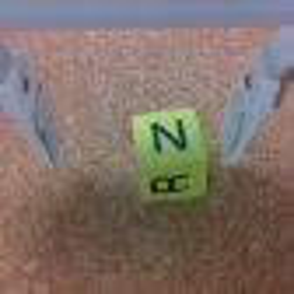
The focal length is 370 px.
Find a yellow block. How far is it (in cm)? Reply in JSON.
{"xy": [169, 155], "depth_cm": 17.0}
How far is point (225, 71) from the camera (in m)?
0.251
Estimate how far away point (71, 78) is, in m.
0.258
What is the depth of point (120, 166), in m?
0.211
